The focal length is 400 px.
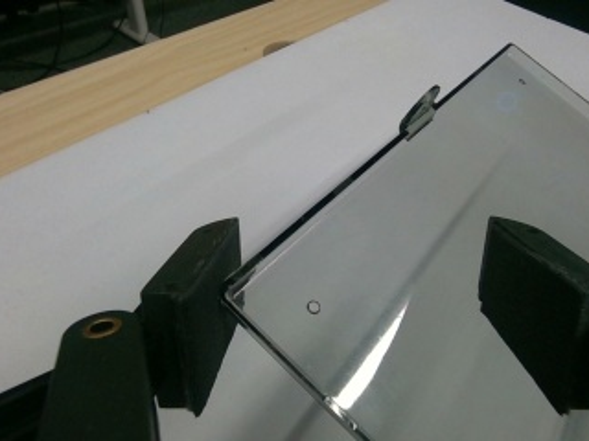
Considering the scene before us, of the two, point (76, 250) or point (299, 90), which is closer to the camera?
point (76, 250)

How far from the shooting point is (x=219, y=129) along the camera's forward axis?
0.236 meters

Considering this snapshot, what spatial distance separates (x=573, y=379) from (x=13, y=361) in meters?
0.165

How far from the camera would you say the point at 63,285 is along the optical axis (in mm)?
163

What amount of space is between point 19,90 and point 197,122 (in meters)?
0.131

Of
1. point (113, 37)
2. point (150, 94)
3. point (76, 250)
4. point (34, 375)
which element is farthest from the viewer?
point (113, 37)

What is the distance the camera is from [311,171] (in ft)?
0.723

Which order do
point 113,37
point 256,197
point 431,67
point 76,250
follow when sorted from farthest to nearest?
point 113,37
point 431,67
point 256,197
point 76,250

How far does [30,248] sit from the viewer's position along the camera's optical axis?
0.172m

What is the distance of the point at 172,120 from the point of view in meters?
0.237

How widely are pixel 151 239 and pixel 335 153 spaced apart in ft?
0.368

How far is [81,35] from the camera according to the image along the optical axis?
64.11 inches

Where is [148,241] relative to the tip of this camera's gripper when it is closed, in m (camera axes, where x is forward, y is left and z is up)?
(0.068, 0.083, -0.002)

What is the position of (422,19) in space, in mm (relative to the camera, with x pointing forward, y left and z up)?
(375, -124, 195)

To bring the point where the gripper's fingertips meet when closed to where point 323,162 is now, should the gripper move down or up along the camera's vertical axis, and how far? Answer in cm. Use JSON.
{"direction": "up", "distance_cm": 4.0}

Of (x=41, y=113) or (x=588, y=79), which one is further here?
(x=588, y=79)

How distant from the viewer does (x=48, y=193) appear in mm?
192

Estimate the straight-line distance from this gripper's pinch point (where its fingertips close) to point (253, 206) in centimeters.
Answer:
9.7

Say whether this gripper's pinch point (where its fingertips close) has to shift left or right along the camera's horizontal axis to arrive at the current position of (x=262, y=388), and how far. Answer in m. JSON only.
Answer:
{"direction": "left", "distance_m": 0.030}

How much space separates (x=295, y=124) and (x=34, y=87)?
178 mm

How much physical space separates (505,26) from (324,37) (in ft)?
0.671

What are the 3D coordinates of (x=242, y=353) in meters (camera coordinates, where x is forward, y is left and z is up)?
(0.145, 0.018, -0.048)

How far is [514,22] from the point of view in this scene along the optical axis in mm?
398

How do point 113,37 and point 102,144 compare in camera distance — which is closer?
point 102,144

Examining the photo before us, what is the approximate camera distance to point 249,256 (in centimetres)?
18.0

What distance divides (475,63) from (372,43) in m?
0.091

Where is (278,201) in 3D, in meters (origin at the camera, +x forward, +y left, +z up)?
(0.204, 0.007, 0.010)
